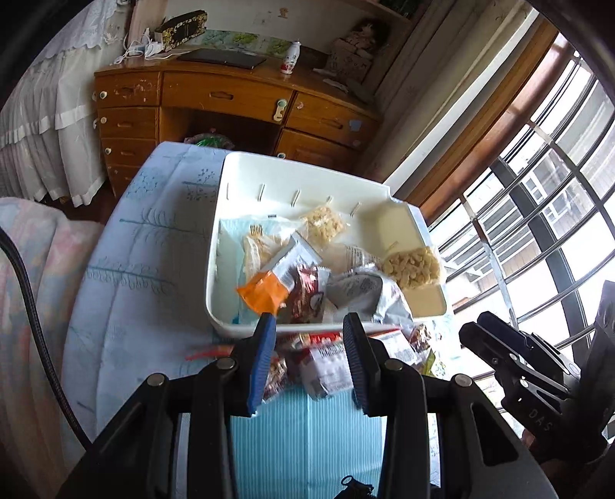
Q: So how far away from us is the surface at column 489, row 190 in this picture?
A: 60.3 centimeters
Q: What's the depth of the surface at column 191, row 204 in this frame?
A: 33.0 centimeters
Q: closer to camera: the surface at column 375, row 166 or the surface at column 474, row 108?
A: The surface at column 474, row 108
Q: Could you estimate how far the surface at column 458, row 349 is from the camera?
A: 37.7 centimeters
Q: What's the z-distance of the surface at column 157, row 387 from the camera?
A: 6.1 centimeters
